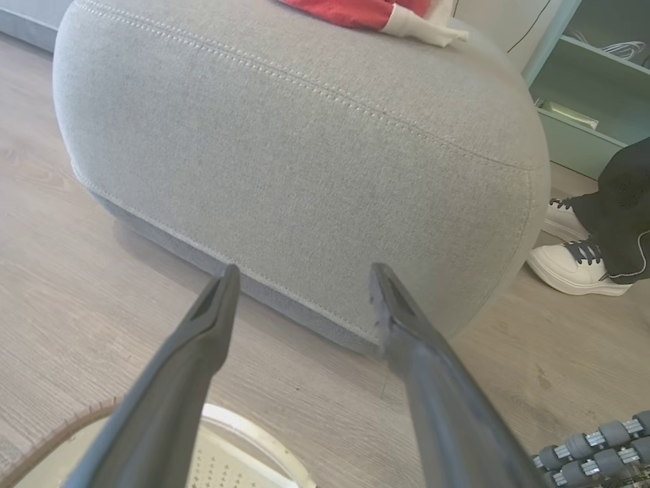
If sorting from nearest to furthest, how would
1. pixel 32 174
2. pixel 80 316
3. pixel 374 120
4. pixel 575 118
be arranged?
pixel 374 120 < pixel 80 316 < pixel 32 174 < pixel 575 118

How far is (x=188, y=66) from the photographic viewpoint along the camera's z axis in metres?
0.290

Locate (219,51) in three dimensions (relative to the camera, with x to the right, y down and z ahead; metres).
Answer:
(-0.094, -0.169, 0.283)

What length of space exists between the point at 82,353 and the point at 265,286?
23.5cm

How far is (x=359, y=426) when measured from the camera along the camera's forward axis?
1.373ft

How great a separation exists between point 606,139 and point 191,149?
66.65 inches

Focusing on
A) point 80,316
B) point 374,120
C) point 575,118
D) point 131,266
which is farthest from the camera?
point 575,118

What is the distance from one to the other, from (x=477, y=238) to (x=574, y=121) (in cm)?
153.6

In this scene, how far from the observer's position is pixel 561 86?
1375mm

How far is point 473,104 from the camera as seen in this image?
0.286 metres

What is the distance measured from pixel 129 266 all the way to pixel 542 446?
647mm

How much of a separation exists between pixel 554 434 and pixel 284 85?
0.589 metres

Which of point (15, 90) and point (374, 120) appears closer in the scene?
point (374, 120)

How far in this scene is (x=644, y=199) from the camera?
666 millimetres

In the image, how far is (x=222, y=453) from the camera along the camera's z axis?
0.246 m

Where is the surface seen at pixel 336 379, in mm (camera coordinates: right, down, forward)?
(14, 184, 455)

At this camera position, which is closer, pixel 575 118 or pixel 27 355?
pixel 27 355

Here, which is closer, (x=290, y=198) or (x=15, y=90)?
(x=290, y=198)

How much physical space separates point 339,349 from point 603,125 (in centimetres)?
160.1

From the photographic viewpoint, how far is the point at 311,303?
14.84 inches

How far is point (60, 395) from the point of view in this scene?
0.350m

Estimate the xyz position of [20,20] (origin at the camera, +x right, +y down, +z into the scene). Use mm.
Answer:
(-865, -635, 851)

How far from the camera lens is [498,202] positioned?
0.877 ft
